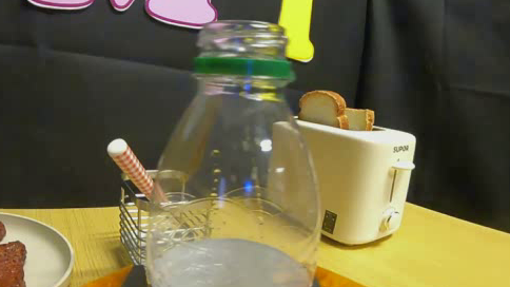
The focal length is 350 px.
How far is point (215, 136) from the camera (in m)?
0.10
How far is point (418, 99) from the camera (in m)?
0.92
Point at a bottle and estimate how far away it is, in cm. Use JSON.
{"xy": [234, 230], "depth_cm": 9.8}
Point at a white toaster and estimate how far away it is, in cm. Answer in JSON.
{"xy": [365, 159], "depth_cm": 38.3}
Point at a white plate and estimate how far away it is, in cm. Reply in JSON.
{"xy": [41, 281], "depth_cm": 24.8}
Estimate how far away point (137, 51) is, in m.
0.52
